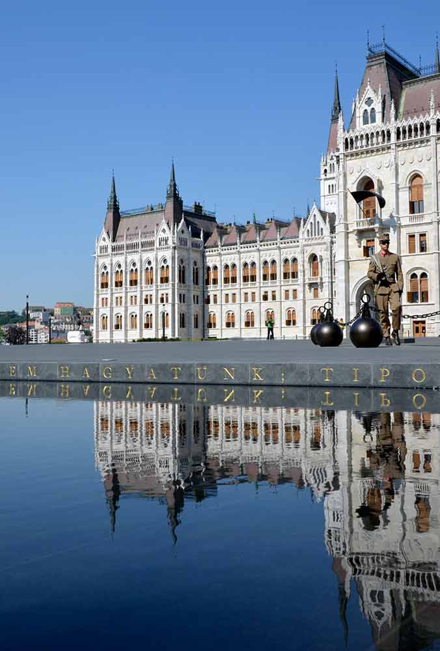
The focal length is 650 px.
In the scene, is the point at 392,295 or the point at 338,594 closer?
the point at 338,594

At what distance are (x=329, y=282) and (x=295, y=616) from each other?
70.6m

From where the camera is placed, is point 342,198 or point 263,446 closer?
point 263,446

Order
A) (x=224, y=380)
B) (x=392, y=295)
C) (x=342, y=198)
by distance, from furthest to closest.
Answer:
(x=342, y=198) > (x=392, y=295) > (x=224, y=380)

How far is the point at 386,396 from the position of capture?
1091 cm

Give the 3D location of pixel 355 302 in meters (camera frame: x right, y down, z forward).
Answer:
(10.04, -1.72, 48.03)

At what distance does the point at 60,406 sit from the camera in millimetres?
10500

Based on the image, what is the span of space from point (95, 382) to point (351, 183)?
37141 millimetres

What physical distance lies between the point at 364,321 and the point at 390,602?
56.1 feet

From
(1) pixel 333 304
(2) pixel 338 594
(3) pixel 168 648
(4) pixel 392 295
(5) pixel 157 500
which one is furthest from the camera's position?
(1) pixel 333 304

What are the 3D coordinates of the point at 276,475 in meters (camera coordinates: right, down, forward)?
(0.44, 1.15, 4.96)

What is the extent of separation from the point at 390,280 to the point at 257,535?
1767 cm

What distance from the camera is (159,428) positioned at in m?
7.67

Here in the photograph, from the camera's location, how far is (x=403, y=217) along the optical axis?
46188mm

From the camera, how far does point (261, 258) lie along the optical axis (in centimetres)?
7981

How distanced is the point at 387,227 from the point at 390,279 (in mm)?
27802

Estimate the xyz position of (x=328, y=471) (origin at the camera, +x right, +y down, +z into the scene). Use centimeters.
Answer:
(85, 114, 504)

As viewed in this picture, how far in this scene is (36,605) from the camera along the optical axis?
254cm

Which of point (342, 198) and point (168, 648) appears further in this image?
point (342, 198)

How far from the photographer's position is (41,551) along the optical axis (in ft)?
10.3

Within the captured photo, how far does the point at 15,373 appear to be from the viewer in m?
16.0

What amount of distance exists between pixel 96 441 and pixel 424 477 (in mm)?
3425

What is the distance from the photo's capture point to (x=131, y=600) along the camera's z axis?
8.40 feet
